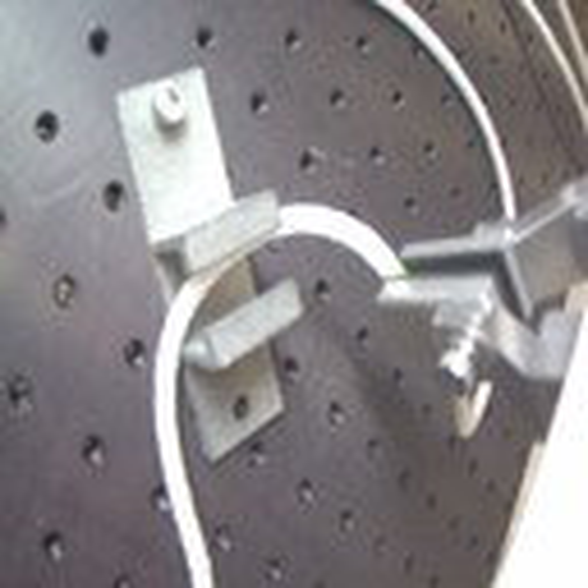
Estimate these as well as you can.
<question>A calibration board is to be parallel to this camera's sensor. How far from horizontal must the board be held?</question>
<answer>Around 35°</answer>
